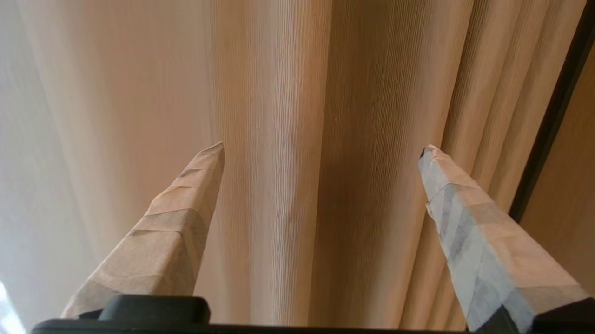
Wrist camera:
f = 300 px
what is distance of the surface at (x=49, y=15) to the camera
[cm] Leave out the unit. 22.8
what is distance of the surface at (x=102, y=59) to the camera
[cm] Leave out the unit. 24.2
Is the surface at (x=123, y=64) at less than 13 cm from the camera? No.
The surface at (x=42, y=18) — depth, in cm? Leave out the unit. 22.9
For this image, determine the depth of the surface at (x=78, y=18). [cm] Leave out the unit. 22.9
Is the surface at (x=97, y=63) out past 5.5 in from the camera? Yes.
